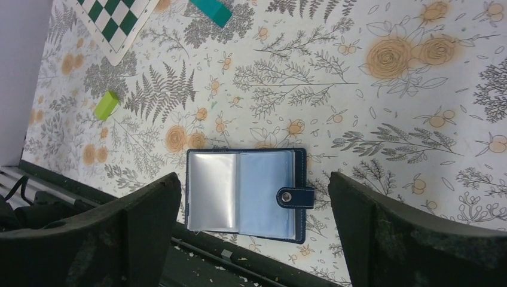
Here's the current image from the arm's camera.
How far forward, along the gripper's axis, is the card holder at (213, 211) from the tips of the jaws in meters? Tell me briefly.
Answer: 0.060 m in the pointing direction.
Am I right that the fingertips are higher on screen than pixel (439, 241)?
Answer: Yes.
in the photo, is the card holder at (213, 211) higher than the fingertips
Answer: No.
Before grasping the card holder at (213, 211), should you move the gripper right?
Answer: No
